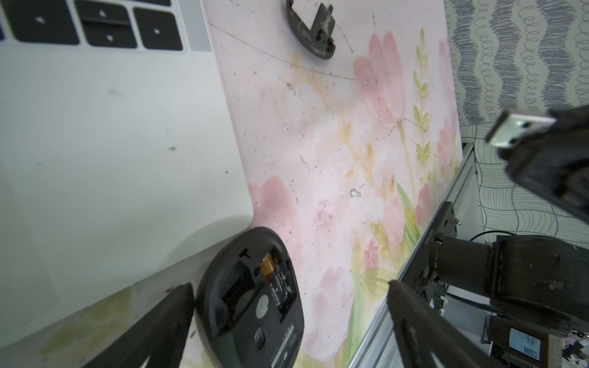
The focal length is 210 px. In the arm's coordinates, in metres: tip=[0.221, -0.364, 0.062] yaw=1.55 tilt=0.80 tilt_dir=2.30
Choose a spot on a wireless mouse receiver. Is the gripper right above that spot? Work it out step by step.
Wireless mouse receiver: pixel (248, 298)
Where the gripper would land: (268, 280)
Error right in the image ≈ -0.013 m
Error up in the image ≈ -0.004 m
Image right, in the arm's axes = (cos(yaw), sin(yaw)) = (cos(1.55), sin(1.55)) = (0.021, 1.000)
Image up, in the arm's axes = (-sin(yaw), cos(yaw)) = (-1.000, 0.021)
Move = error right * image right + error up * image up = -0.013 * (0.021, 1.000) + (-0.004) * (-1.000, 0.021) = (0.004, -0.013) m
Goal = tip + move = (0.221, -0.364) + (0.004, -0.013) = (0.225, -0.377) m
Distance to move = sqrt(0.004^2 + (-0.013)^2) = 0.014 m
Lined up (within 0.02 m)? 0.014 < 0.02, so yes
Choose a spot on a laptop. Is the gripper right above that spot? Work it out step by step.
Laptop: pixel (123, 185)
Where the gripper would land: (268, 280)
Error right in the image ≈ -0.062 m
Error up in the image ≈ 0.048 m
Image right, in the arm's axes = (cos(yaw), sin(yaw)) = (cos(1.55), sin(1.55)) = (0.021, 1.000)
Image up, in the arm's axes = (-sin(yaw), cos(yaw)) = (-1.000, 0.021)
Move = error right * image right + error up * image up = -0.062 * (0.021, 1.000) + 0.048 * (-1.000, 0.021) = (-0.049, -0.061) m
Goal = tip + move = (0.221, -0.364) + (-0.049, -0.061) = (0.172, -0.425) m
Distance to move = sqrt((-0.049)^2 + (-0.061)^2) = 0.078 m
Lined up (within 0.02 m)? 0.078 >= 0.02, so no
